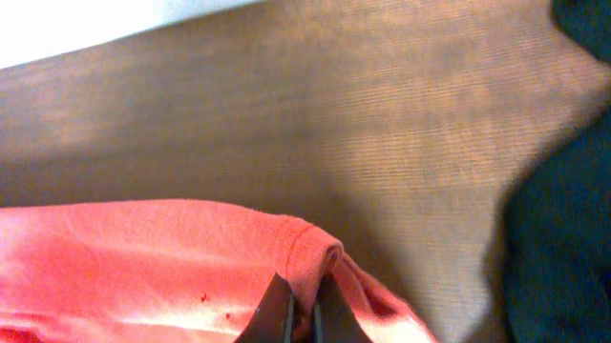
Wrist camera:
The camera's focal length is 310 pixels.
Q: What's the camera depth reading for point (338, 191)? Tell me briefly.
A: Approximately 20.2 centimeters.
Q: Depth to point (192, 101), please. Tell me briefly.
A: Point (192, 101) sits about 25.0 centimeters away.
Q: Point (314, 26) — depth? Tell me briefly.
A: 22.1 centimeters, roughly.
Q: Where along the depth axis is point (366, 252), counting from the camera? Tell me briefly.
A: The depth is 19.2 centimeters.
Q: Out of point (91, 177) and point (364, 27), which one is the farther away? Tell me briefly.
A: I think point (91, 177).
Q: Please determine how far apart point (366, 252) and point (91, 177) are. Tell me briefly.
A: Straight line: 25.0 centimeters.
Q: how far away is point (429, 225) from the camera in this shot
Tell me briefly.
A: Somewhere near 18.2 centimeters.
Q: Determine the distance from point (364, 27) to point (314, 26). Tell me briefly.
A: Just about 3.6 centimeters.
